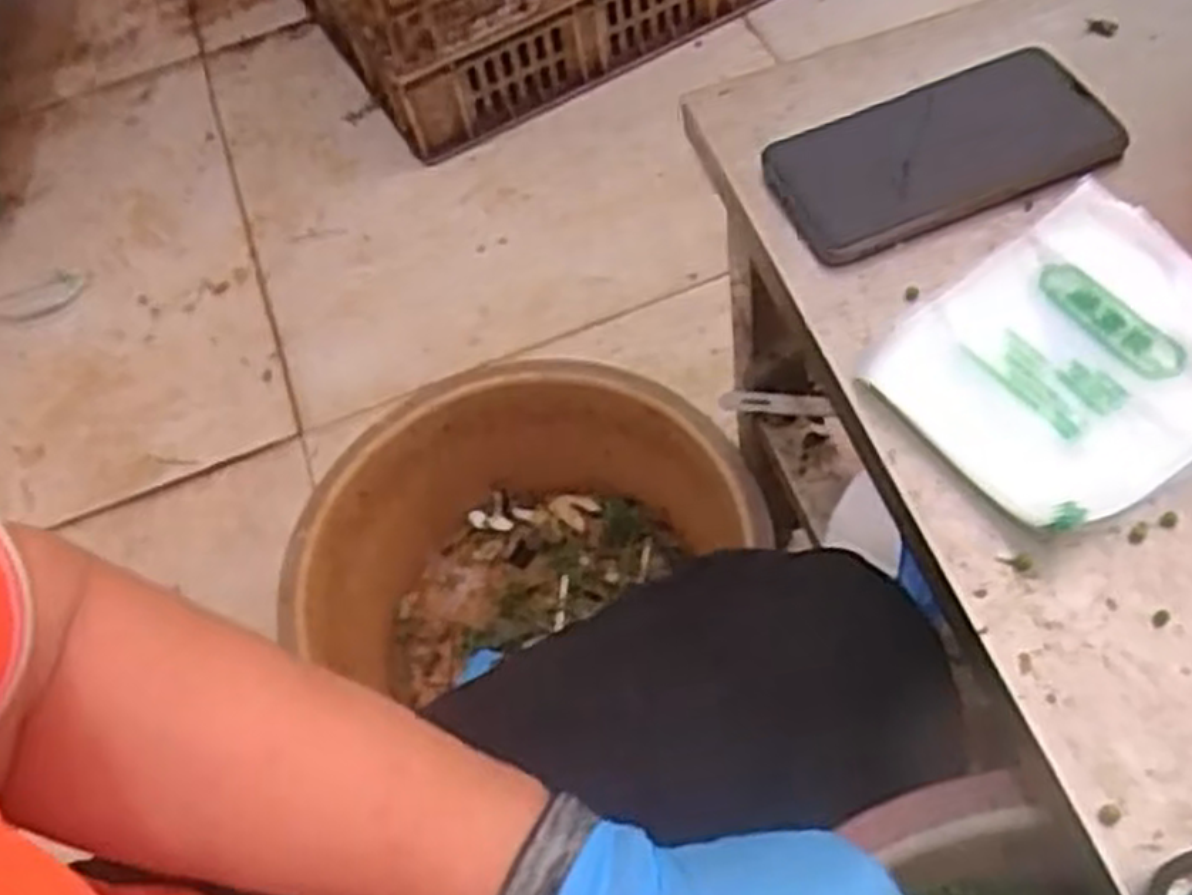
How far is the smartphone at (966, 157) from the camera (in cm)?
51.9
